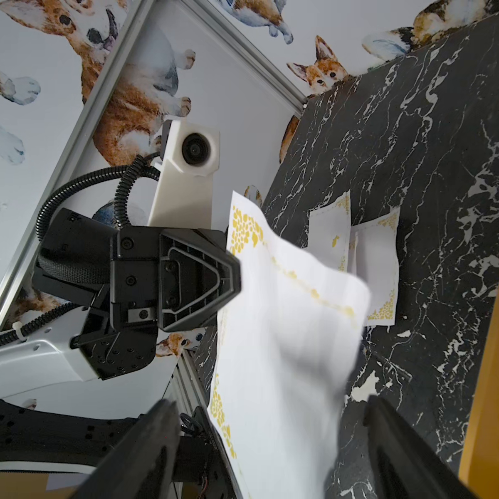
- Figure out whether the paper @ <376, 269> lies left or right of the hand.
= right
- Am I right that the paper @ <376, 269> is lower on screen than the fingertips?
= no
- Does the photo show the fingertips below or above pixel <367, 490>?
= above
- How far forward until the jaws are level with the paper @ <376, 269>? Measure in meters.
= 0.245
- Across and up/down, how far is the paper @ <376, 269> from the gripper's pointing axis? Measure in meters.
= 0.129 right / 0.086 down
